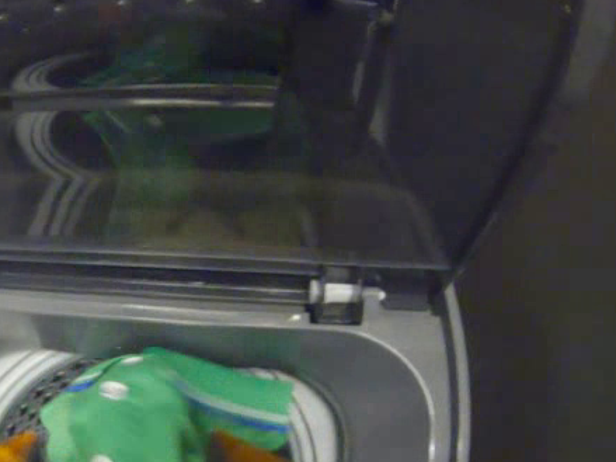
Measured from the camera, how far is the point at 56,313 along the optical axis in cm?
19.0

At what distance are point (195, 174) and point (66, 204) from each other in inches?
2.63

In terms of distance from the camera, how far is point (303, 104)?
0.17 m

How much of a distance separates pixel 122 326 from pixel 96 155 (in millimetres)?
93

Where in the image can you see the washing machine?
(387,398)

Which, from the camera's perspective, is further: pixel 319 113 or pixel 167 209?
pixel 167 209

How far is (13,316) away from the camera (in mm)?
187

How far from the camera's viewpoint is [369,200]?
0.21 meters

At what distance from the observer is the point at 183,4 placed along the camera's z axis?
13.2 centimetres

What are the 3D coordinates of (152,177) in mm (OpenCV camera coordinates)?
(-67, -28, 189)

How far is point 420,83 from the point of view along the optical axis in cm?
16.6

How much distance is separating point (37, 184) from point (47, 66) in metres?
0.07

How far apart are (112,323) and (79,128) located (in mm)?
105

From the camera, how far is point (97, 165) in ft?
0.59

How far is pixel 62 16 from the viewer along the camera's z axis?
0.409ft

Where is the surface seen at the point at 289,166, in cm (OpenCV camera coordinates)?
(-0.7, -3.1, 19.2)

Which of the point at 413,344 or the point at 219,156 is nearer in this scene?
the point at 219,156
